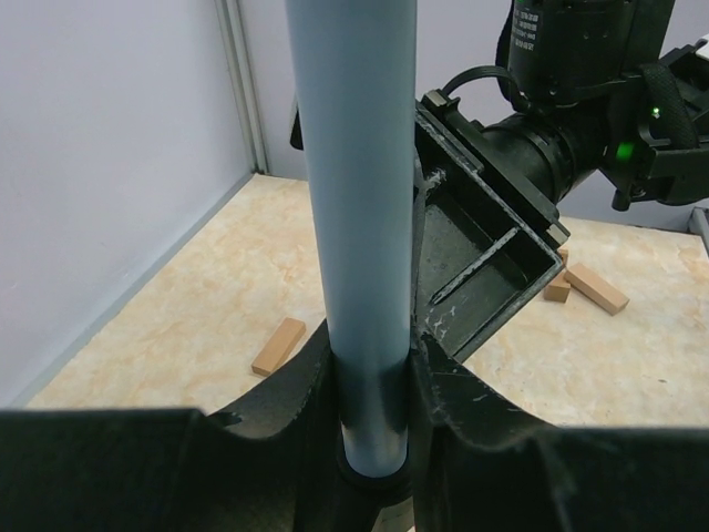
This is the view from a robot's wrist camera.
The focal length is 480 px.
Operator: When you look at this picture and think about how far things are from the camera, which would you say is nearer, the spot at column 53, row 239 or the spot at column 681, row 137?
Robot: That would be the spot at column 681, row 137.
Operator: When you look at this picture and think about how far things are from the camera, which would you say is nearer, the spot at column 342, row 206 or the spot at column 521, row 320?
Robot: That would be the spot at column 342, row 206.
Operator: When you look at this picture and think about how far things are from the camera, which would you say is nearer, the spot at column 374, row 57 or the spot at column 702, row 270?
Robot: That would be the spot at column 374, row 57.
Operator: need distance the spot at column 53, row 239 to the spot at column 702, row 270
Give it in inches.
Robot: ~31.0 inches
Operator: Compute the depth of the spot at column 456, row 308 in camera coordinates. Give it in inches.
Robot: I'd estimate 7.3 inches.
